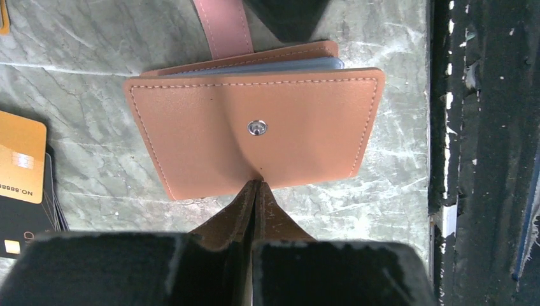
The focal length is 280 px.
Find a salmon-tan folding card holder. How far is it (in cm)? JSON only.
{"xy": [237, 127], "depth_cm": 12.1}
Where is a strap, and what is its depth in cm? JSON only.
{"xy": [221, 14], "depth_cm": 13.2}
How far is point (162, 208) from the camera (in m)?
0.179
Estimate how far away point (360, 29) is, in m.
0.142
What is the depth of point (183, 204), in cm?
17.9
